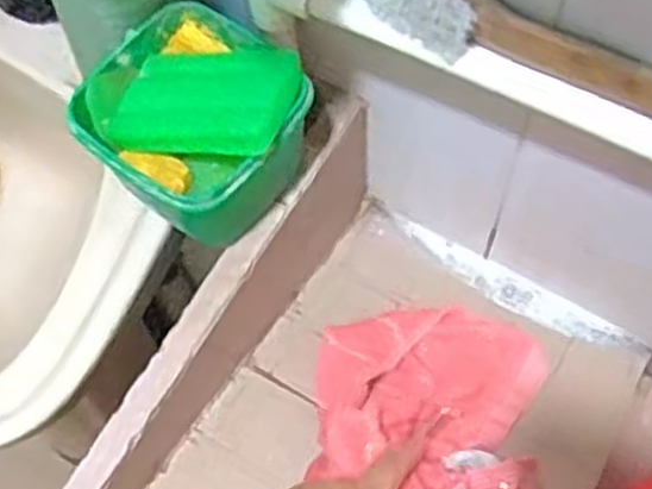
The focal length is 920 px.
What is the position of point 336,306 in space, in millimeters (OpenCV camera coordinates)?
(8, 48, 710)

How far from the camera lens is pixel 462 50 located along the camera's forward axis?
49.3cm

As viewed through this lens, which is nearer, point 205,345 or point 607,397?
point 205,345

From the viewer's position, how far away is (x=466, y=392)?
0.66 metres

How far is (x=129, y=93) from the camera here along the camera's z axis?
56.5 cm

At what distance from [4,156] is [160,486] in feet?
1.05

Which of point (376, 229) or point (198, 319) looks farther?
point (376, 229)

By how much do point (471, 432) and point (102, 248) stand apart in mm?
280

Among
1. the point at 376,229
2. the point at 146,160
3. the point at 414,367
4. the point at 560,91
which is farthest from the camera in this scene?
the point at 376,229

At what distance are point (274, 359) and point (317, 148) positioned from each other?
0.16m

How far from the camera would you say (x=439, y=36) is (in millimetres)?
484

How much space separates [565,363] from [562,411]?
42 mm

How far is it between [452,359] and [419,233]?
0.12 meters

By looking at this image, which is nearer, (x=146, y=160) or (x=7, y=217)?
(x=146, y=160)

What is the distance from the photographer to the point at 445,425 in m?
0.63

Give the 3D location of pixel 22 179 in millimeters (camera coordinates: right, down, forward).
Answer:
(-246, -52, 772)

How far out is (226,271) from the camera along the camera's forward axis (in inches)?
23.17

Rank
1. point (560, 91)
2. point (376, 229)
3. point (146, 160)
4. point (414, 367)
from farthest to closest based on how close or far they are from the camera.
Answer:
point (376, 229), point (414, 367), point (146, 160), point (560, 91)

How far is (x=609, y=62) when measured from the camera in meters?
0.45

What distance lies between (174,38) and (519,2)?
0.22 metres

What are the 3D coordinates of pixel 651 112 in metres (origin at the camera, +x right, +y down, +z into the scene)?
(0.163, -0.066, 0.457)

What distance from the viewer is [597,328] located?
708 millimetres

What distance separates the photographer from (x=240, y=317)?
2.078ft
